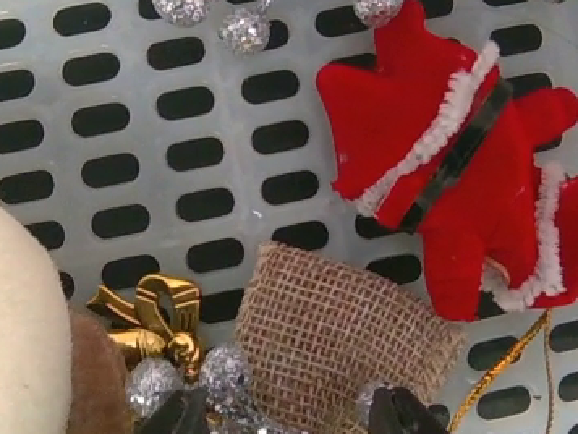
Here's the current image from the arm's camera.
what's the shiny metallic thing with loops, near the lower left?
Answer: A gold bow
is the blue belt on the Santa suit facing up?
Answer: The belt is black, not blue, and it's visible.
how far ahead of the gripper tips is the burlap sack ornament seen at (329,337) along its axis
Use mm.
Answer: 13 millimetres.
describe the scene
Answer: Christmas decorations are lying on a grey surface with rows of oval slots. There's a red Santa-suit figure at the upper right, a piece of brown burlap at the bottom, a gold bow, and several glittery silver balls. A large cream and brown object is partly in view at the lower left.
